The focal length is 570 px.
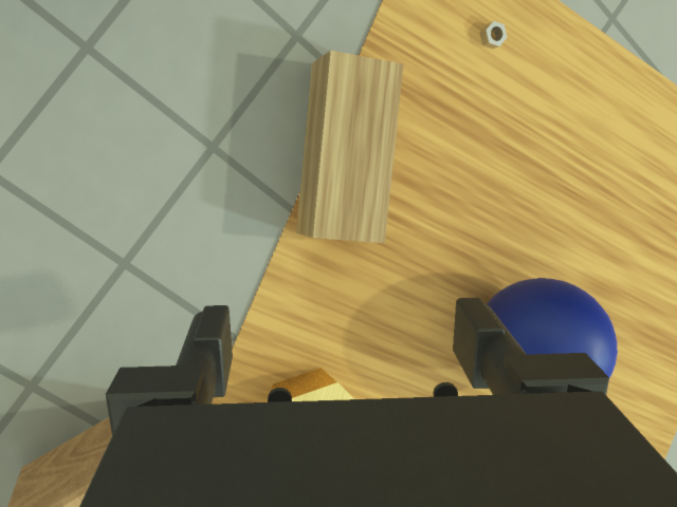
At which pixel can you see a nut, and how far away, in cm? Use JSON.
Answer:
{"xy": [498, 34], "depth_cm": 26.0}

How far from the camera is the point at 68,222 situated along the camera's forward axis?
0.208 m

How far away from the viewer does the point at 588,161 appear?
0.944 feet

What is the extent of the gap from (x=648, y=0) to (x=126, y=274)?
279mm

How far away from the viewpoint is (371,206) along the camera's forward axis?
0.737 ft

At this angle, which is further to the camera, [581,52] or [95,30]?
[581,52]

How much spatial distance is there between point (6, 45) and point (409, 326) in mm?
194

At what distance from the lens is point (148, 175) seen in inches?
8.50

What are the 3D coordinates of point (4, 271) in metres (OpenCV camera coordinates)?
(-0.121, 0.007, 0.202)

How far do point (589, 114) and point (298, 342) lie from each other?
17.8 centimetres

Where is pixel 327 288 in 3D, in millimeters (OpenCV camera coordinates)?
(-5, 15, 246)

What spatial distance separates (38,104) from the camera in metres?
0.200

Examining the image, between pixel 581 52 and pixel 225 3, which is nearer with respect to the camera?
pixel 225 3

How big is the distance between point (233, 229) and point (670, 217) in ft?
0.755

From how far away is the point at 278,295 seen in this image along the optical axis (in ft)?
0.782

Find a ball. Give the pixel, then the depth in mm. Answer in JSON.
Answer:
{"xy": [556, 320], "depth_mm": 228}

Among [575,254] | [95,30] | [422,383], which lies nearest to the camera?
[95,30]

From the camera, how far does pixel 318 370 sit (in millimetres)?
246

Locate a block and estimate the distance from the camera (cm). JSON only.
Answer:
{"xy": [349, 147], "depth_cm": 21.9}

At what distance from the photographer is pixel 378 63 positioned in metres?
0.219
